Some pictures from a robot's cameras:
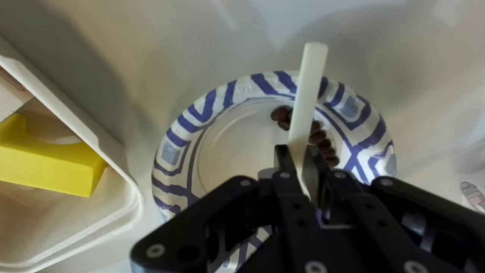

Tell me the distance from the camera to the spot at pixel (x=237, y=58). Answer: roughly 0.166 metres
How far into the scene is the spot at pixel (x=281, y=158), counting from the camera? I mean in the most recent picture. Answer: roughly 0.150 metres
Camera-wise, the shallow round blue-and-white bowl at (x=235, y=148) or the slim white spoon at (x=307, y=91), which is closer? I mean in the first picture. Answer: the slim white spoon
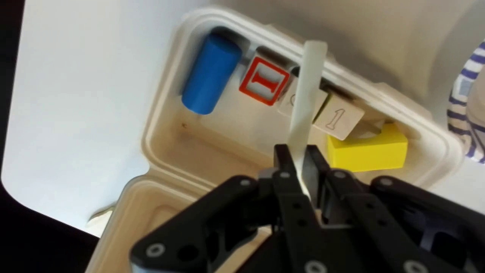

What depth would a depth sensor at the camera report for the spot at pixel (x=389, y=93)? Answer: roughly 0.192 metres
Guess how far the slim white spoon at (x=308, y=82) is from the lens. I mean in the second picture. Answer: roughly 0.152 metres
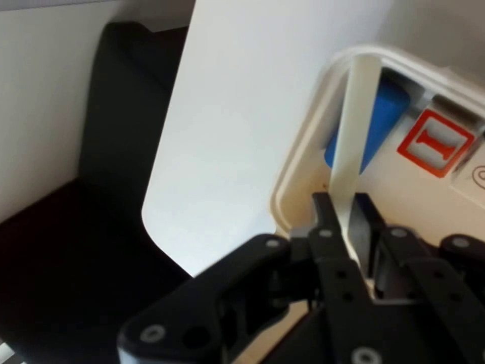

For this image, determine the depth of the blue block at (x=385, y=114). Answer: roughly 0.210 metres
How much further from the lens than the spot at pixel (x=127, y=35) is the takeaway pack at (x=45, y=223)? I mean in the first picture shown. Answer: roughly 0.055 metres
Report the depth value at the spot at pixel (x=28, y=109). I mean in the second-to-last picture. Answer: roughly 0.292 metres
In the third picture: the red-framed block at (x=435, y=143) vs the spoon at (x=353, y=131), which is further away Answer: the red-framed block
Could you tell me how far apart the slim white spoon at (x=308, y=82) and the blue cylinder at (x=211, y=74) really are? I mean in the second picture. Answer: roughly 0.092 metres
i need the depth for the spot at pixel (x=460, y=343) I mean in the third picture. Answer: roughly 0.070 metres
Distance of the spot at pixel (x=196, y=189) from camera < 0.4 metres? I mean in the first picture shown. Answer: yes
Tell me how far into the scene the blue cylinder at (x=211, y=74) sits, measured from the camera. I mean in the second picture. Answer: roughly 0.218 metres
